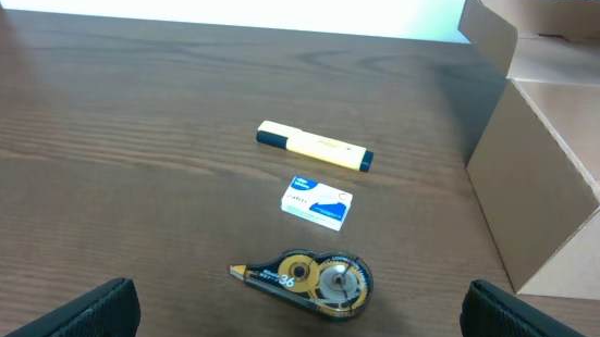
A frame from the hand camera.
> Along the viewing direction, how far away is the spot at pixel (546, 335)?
6.5 cm.
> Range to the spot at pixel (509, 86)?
28.5 cm.
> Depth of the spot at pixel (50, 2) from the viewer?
59.0 cm.
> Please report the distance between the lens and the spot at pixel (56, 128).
36.5 cm.
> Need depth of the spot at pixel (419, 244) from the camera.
28.0 cm.
